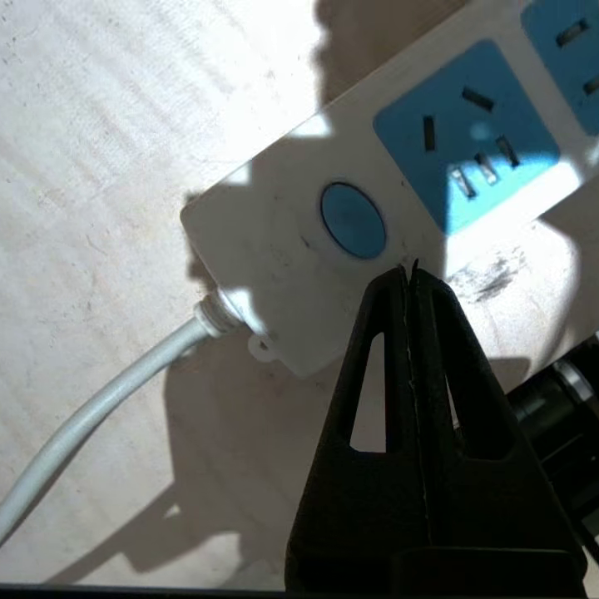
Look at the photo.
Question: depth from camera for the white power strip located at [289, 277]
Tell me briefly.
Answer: I'd estimate 6.1in.

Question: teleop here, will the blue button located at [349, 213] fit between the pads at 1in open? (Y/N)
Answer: Y

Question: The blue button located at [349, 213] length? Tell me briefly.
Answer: About 0.9in, I think.

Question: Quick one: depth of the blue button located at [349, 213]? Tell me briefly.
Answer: About 6.0in.

